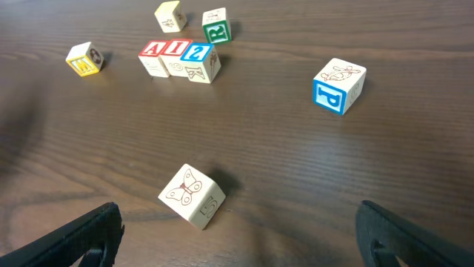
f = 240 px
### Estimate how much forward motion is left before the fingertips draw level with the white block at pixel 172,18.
About 29.2 cm.

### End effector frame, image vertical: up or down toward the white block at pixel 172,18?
Up.

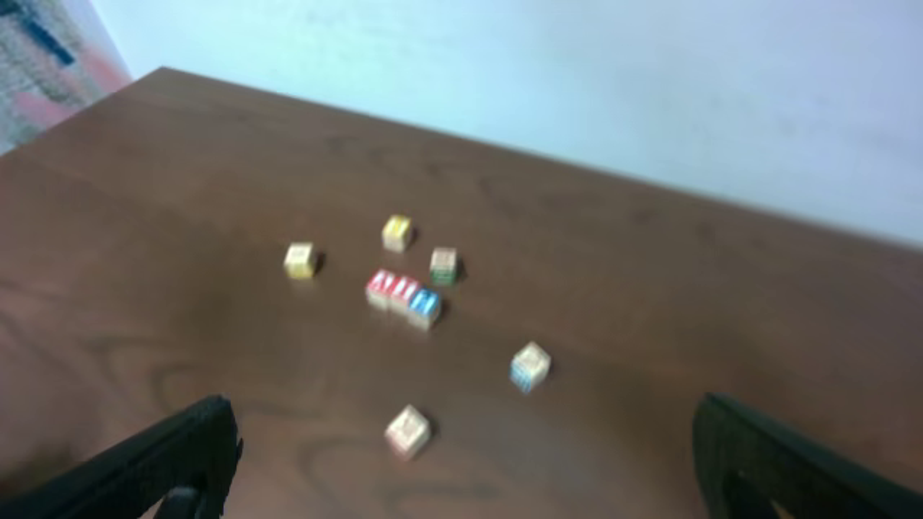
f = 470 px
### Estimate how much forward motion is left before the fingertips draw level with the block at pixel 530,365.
About 33.7 cm.

